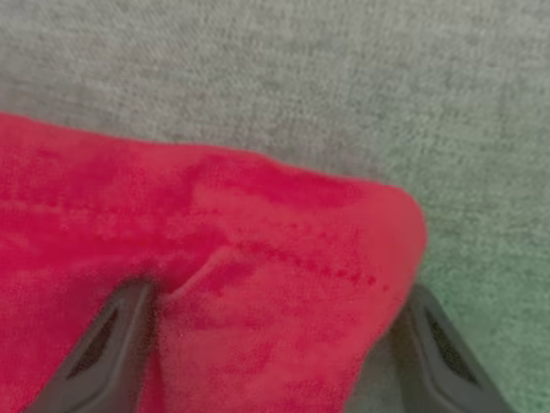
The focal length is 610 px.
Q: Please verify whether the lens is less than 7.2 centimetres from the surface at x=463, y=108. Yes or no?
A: No
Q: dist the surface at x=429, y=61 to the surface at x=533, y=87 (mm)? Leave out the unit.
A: 23
